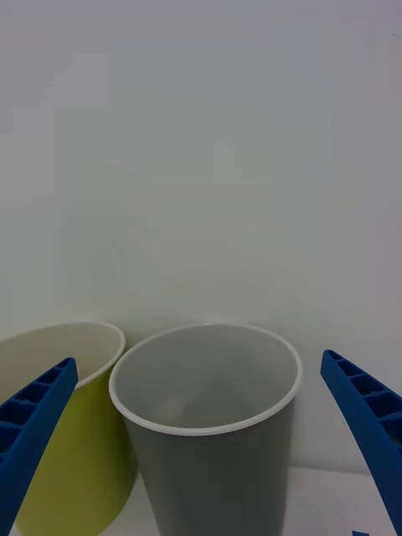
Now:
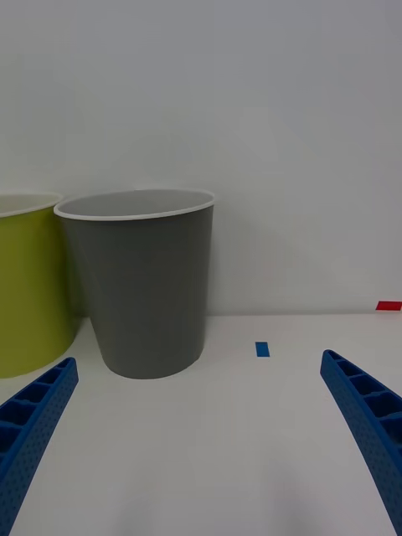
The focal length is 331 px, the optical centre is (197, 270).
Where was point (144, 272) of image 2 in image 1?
[211, 483]
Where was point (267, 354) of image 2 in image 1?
out of view
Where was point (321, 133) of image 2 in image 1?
out of view
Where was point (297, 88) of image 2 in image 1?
out of view
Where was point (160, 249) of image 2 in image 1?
[231, 461]
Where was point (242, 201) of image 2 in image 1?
[331, 344]
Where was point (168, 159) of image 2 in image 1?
[241, 296]
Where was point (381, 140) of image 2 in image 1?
out of view
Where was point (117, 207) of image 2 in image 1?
[182, 346]
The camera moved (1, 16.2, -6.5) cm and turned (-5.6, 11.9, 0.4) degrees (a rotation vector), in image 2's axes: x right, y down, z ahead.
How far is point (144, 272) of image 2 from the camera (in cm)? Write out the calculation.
In image 1: (211, 483)
Lens distortion: small
Without the rotation = (211, 483) rotated by (5.6, -11.9, -0.4) degrees = (144, 442)
Parallax in y = 442 − 272 = 170 px
Pixels from centre = 442 − 270 = 172 px
Depth = (focal length × move down − pixels from centre × move ahead) ÷ parallax = (331 × 16.2 − 172 × (-6.5)) ÷ 170 = (5362.2 − (-1118)) ÷ 170 = 6480.2 ÷ 170 = 38.1 cm
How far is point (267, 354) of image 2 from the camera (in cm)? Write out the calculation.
In image 1: out of view, so can't triangulate
Depth by eye ≈ 49.0 cm
